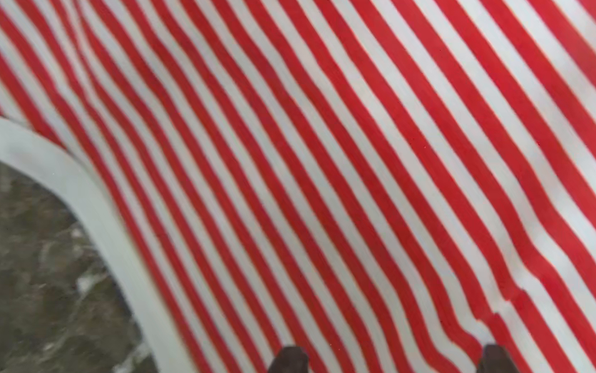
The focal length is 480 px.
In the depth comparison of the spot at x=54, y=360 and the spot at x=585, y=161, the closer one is the spot at x=585, y=161.
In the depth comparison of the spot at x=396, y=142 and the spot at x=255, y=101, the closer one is the spot at x=396, y=142.
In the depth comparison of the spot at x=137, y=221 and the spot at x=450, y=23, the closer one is the spot at x=450, y=23.
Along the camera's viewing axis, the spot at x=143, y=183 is 7.3 inches out.
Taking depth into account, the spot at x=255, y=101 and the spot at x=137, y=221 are 2.5 inches apart.
